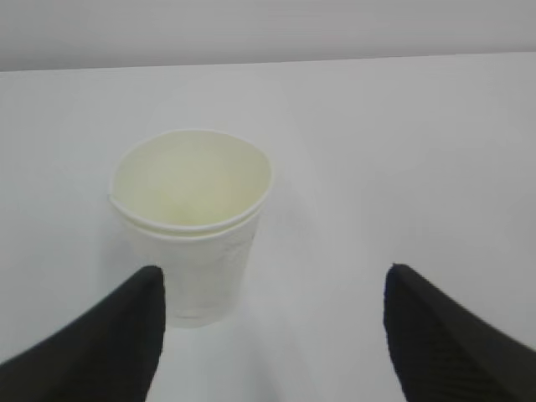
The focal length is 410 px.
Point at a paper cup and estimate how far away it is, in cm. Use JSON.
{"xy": [190, 188], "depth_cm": 22.7}
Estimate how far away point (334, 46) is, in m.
0.529
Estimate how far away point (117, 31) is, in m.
0.442
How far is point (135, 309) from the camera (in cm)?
9.3
